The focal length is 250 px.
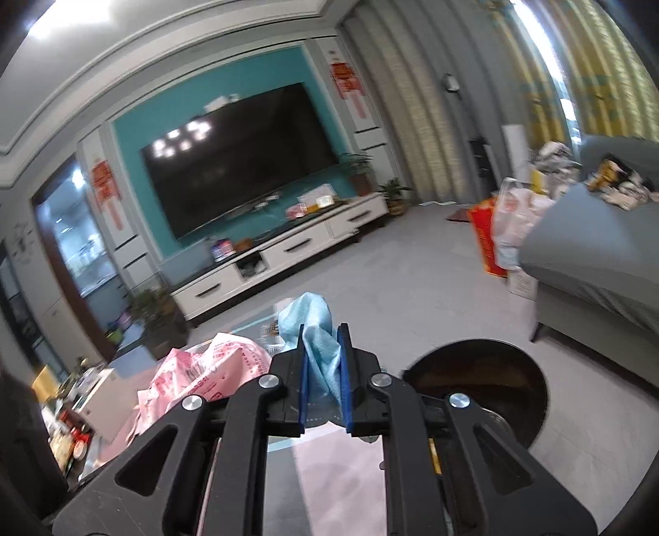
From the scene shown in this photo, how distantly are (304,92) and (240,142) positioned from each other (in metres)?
0.812

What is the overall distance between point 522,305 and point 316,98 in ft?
7.966

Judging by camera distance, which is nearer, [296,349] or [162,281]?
[296,349]

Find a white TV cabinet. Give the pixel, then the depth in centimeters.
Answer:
[288,252], 207.0 centimeters

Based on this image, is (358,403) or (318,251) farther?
(318,251)

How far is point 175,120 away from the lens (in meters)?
1.738

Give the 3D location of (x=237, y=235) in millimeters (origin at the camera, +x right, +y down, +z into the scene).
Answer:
(-795, -292, 2164)

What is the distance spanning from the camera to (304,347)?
9.6 centimetres

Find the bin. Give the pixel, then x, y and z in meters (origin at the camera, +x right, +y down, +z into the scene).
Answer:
(486,371), at (0.249, 0.161, 0.315)

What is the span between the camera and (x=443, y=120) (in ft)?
5.812

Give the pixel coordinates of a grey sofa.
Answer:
(597, 256)

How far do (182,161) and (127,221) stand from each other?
0.757 m

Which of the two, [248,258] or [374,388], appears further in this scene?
[248,258]

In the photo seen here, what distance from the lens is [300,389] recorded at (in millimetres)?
74

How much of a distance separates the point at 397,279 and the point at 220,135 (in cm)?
188.6

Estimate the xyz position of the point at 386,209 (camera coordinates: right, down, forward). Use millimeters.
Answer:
(554, -549, 2299)

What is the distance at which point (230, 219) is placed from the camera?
211.7cm

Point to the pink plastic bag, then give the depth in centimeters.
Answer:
[206, 371], 15.3 centimeters

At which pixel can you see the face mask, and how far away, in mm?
[317, 334], 101 mm

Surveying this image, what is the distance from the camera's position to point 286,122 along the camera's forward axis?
2.043 metres

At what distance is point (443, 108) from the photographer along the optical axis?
1.691 metres

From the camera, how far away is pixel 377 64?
6.476 ft
